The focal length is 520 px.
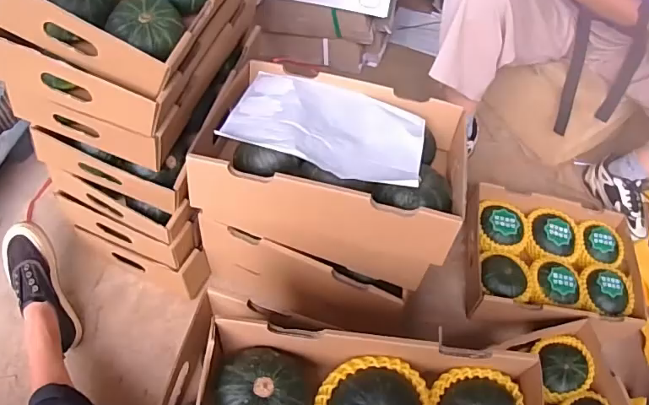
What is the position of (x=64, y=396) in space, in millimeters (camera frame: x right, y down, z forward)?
(-362, 255, 614)

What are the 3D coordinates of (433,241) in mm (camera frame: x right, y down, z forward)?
(130, 45, 613)

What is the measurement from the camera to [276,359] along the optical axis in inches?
19.68

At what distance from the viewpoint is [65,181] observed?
2.483ft

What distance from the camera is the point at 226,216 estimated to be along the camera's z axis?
2.429 ft

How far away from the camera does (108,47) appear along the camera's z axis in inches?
20.74

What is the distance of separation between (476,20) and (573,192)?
50.6cm

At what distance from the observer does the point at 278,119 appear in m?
0.686

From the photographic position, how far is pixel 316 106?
0.724m

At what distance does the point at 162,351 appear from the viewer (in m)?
0.809

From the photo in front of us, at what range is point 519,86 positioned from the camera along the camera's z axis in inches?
42.79

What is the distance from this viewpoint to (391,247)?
0.646 m

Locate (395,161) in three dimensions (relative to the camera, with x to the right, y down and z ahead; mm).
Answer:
(92, -55, 679)
